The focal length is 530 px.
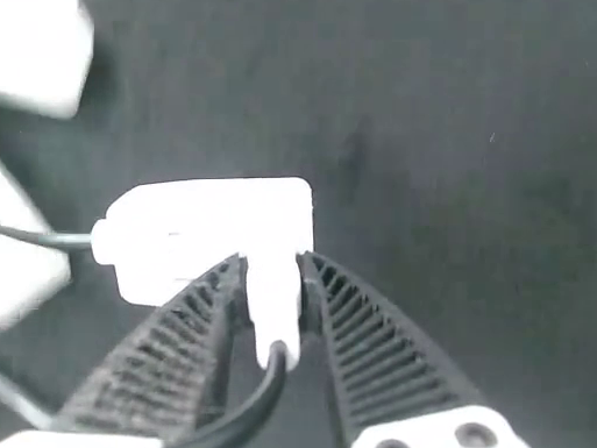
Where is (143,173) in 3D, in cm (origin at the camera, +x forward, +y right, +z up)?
(19.3, -5.6, 1.8)

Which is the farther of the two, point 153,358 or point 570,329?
point 570,329

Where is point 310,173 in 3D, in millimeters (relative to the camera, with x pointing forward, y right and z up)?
(198, 4, 19)

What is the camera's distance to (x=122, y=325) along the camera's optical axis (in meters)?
0.184

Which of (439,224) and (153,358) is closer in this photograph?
(153,358)

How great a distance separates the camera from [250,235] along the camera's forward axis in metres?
0.139

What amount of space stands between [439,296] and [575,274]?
0.175 feet

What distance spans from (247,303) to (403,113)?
11.8 cm

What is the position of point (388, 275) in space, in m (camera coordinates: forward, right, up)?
(0.193, 0.033, -0.019)

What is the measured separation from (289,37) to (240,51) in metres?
0.020

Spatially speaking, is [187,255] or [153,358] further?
[187,255]

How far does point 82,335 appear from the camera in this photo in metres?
0.183

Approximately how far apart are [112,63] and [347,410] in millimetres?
166

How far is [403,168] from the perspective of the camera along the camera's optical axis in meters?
0.201

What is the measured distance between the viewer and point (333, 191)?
7.76 inches

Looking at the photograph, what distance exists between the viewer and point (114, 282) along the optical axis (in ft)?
0.612

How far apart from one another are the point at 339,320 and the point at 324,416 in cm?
8.8

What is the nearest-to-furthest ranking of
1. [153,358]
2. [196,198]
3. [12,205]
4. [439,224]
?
[153,358]
[196,198]
[12,205]
[439,224]

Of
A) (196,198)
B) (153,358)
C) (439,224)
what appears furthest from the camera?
(439,224)

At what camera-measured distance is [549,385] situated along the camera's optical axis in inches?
7.50

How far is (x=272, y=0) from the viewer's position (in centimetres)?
21.0

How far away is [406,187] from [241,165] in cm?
6.3

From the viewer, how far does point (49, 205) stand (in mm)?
189
